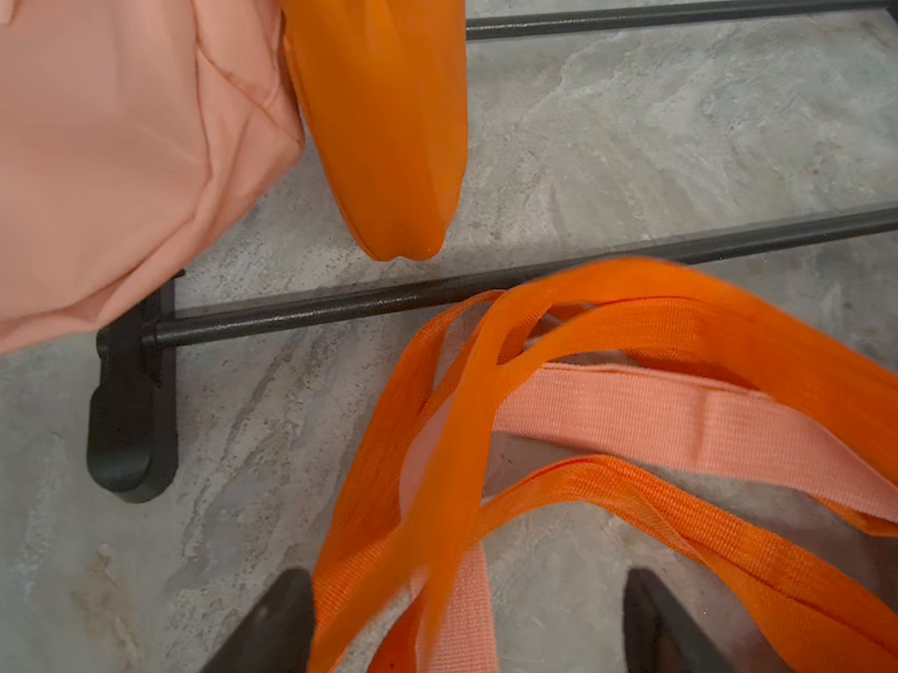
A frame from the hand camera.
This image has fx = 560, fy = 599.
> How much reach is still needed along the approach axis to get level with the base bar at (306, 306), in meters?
around 0.184 m
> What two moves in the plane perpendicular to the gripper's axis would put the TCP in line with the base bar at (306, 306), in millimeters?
83 mm to the left, 53 mm down
